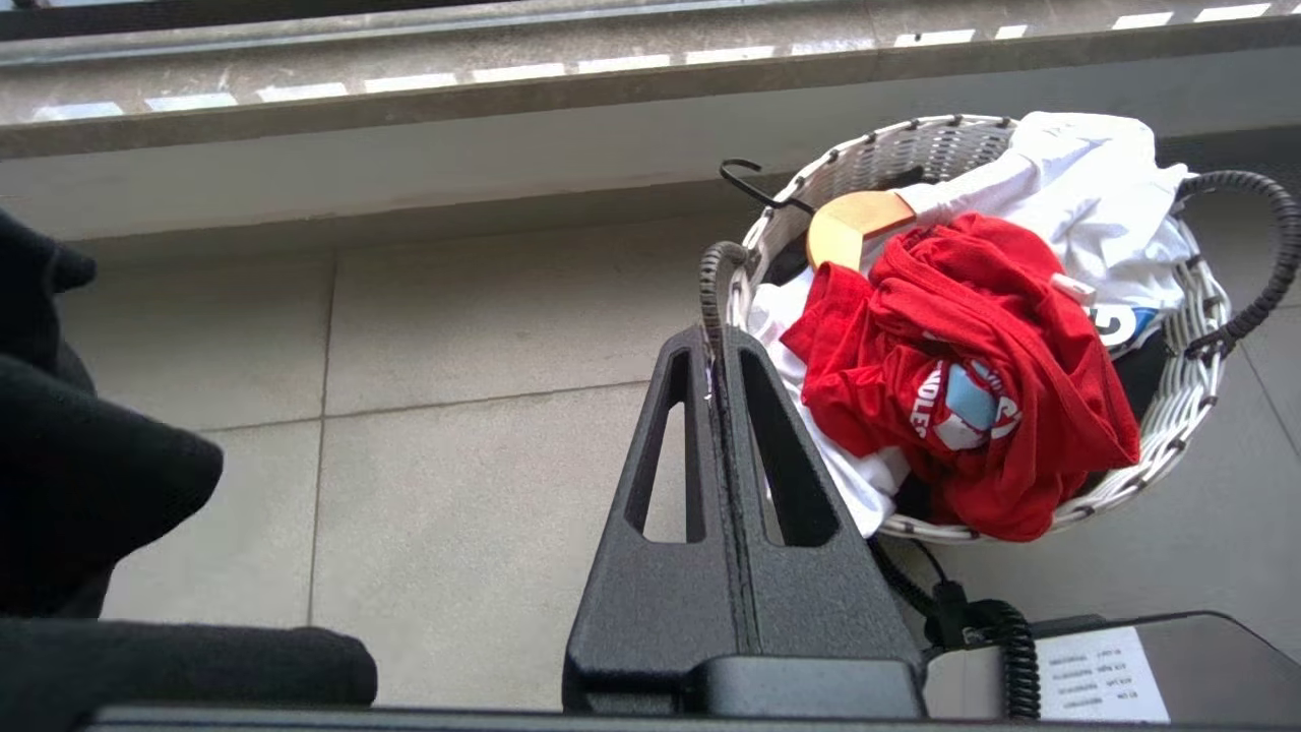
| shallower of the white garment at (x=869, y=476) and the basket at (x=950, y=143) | the white garment |
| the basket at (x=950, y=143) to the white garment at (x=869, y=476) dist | 32.0 cm |
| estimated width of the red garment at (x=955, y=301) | 16.8 cm |
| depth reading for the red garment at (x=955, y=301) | 40.8 cm |
